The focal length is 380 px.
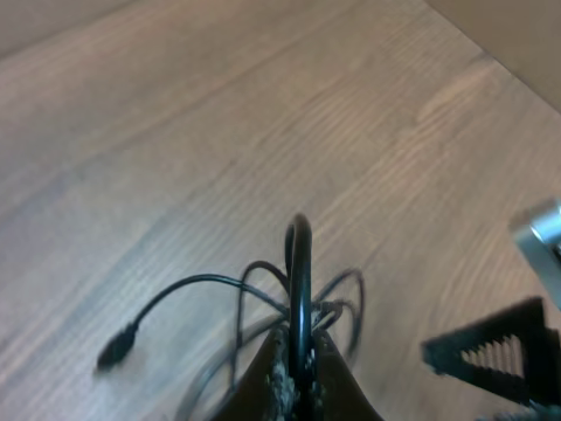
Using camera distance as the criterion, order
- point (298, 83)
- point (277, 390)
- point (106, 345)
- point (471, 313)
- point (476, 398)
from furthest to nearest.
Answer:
point (298, 83), point (471, 313), point (476, 398), point (106, 345), point (277, 390)

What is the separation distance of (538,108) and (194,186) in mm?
590

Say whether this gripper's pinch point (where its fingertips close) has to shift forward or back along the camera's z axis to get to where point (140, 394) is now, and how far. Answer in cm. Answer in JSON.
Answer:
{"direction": "forward", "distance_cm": 23.7}

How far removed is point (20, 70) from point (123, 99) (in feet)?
0.357

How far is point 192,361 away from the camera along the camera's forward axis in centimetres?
35.1

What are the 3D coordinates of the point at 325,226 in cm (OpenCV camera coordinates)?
(5.2, 1.8, 43.6)

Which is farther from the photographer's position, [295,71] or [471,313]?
[295,71]

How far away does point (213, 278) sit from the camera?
38.5 centimetres

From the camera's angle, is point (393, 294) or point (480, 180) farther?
point (480, 180)

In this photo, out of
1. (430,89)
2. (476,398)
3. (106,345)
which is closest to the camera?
(106,345)

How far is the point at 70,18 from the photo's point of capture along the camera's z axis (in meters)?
0.463

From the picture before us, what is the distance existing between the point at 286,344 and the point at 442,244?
0.431m

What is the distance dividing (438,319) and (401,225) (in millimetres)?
118

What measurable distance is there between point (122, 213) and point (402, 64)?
46.2 centimetres

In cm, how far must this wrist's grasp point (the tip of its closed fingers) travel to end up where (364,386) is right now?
32.2

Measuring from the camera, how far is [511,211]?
0.510m

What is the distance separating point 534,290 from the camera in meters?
0.464

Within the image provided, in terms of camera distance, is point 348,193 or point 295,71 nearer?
point 348,193

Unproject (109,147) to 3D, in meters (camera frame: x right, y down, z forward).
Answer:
(-0.182, -0.067, 0.418)

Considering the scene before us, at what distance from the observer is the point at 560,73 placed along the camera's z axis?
58.9cm

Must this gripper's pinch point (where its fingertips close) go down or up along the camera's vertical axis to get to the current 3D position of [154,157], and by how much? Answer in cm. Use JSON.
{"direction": "up", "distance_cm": 9.2}

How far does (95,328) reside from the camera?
1.134 feet

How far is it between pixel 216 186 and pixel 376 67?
320mm

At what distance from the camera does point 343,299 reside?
15.93 inches

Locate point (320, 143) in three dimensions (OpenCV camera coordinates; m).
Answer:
(0.052, -0.086, 0.483)

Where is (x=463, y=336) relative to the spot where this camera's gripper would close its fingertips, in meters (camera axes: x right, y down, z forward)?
(0.109, 0.045, 0.135)

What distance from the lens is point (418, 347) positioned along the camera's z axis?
401 mm
